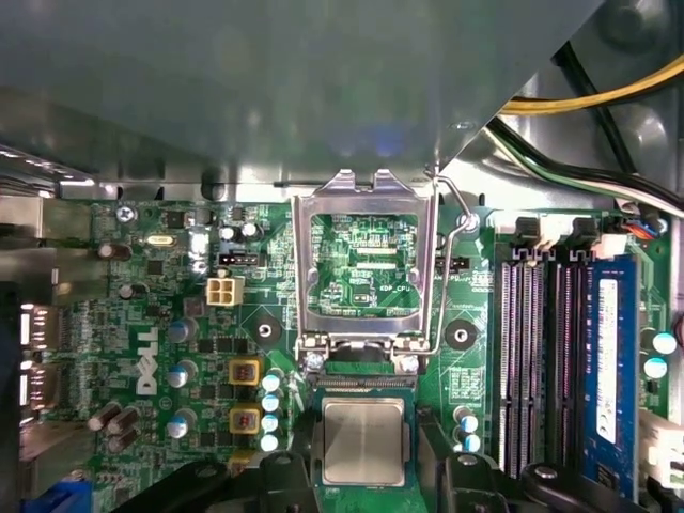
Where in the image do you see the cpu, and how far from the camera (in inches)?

(362, 440), 6.1in

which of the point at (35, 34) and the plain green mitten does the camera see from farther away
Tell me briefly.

There isn't a plain green mitten in this view.

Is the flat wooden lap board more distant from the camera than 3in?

I can't see the flat wooden lap board here.

